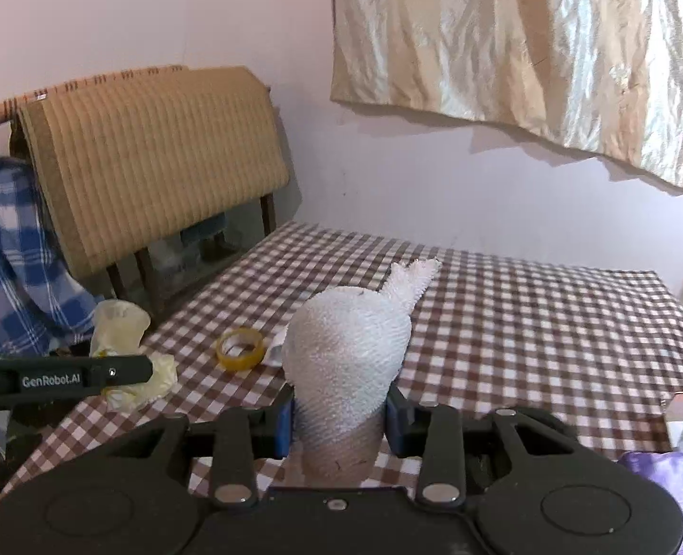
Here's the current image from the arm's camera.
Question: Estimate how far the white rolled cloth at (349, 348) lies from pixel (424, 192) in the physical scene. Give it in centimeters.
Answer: That's roughly 110.5 centimeters.

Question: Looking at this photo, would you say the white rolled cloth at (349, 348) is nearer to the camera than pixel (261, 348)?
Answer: Yes.

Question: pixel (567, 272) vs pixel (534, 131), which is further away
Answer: Probably pixel (534, 131).

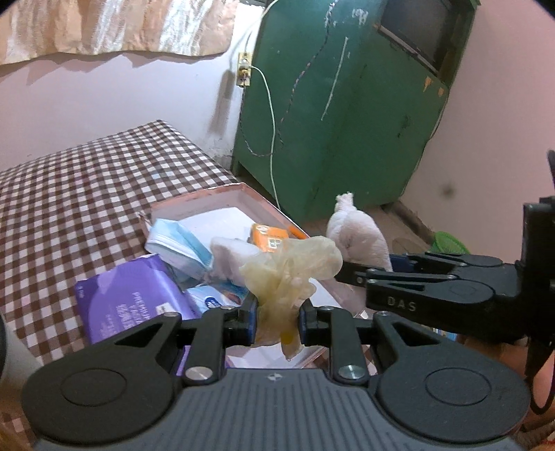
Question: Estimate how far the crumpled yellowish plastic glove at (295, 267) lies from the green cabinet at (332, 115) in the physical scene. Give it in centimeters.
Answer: That's roughly 76.8 centimeters.

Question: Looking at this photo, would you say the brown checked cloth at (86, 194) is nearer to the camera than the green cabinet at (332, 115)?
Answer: Yes.

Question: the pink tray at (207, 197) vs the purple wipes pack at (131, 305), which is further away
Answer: Probably the pink tray.

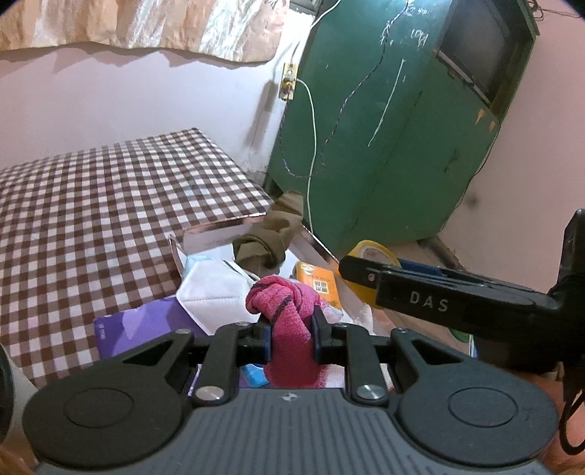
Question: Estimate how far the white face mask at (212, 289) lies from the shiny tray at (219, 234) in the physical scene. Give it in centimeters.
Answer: That's roughly 16.6 centimeters.

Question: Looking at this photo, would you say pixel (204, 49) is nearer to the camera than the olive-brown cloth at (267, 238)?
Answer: No.

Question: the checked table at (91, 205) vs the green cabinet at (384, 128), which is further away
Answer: Probably the green cabinet.

